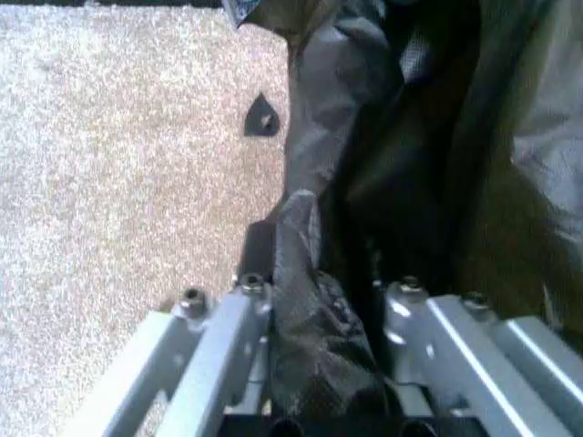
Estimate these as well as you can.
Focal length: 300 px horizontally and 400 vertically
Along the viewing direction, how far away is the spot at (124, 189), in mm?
Roughly 344 millimeters from the viewpoint.

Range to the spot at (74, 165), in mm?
I'd say 344 millimeters.

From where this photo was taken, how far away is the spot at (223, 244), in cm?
About 34.2 centimeters from the camera.

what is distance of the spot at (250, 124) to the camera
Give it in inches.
The spot at (250, 124) sits about 15.0 inches away.

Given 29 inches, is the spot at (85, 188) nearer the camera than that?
Yes.

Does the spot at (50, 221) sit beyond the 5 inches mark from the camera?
Yes.

